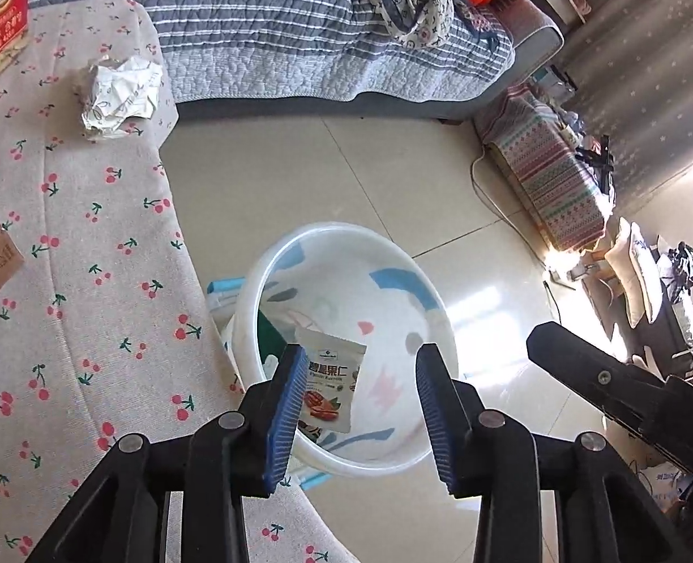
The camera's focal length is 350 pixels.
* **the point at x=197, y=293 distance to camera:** 7.7 inches.
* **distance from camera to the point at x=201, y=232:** 21.2 inches.
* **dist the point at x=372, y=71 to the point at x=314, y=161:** 9.2 inches.
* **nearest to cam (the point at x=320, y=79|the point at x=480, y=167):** The point at x=320, y=79.
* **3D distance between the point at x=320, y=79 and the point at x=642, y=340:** 74.8 inches.
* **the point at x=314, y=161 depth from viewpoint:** 28.5 inches.
